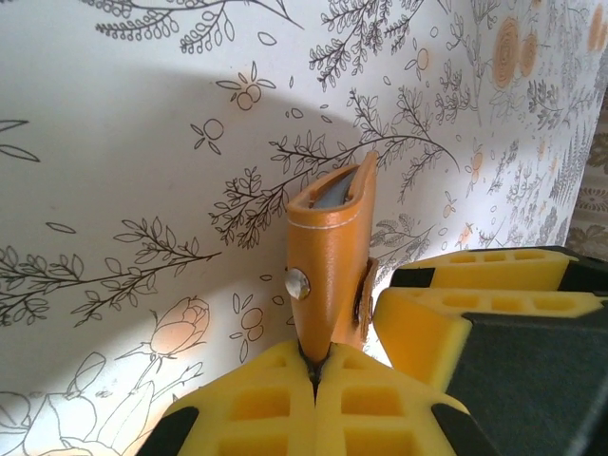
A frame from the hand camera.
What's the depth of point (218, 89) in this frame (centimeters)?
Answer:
Approx. 10cm
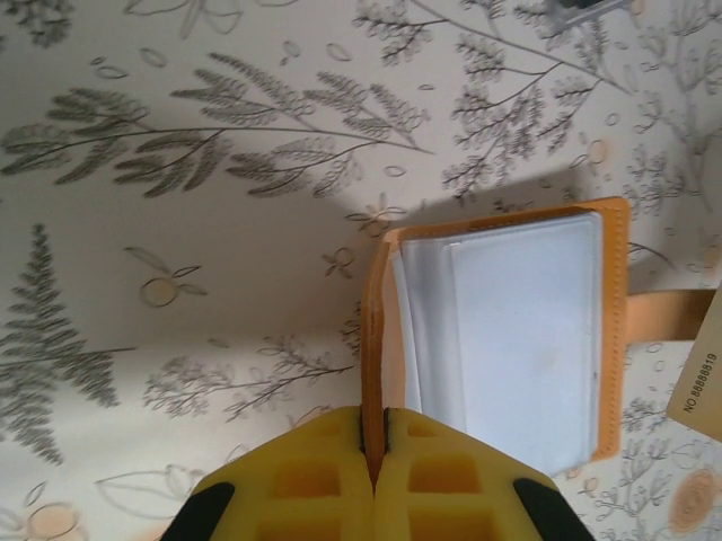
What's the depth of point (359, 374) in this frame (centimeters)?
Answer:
Approx. 14cm
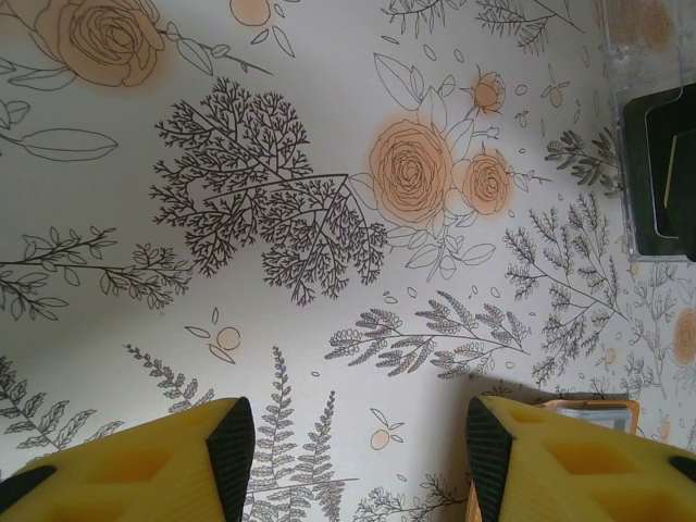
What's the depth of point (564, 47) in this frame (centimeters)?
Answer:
Approx. 21cm
